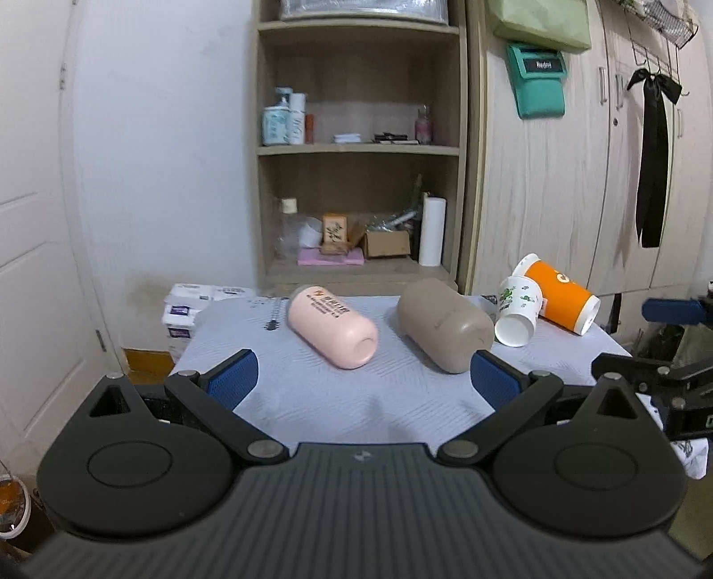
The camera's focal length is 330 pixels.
Checking the white paper cup at (519, 314) against the wooden shelf at (356, 149), the farther from the camera turns out to be the wooden shelf.
Seen from the camera, the point at (243, 107) lies at a depth of 37.6 inches.
The scene depth at the brown cup at (443, 328) is 12.8 inches.
Comparing the orange cup at (562, 296) with the pink cup at (332, 325), the nearer to the camera is the pink cup.
Behind the point at (496, 439), at a greater camera distance, sits the point at (176, 183), by 38.1 inches.
In the real scene, the wooden shelf at (356, 149) and the orange cup at (562, 296) are separated by 20.5 inches, point to point.
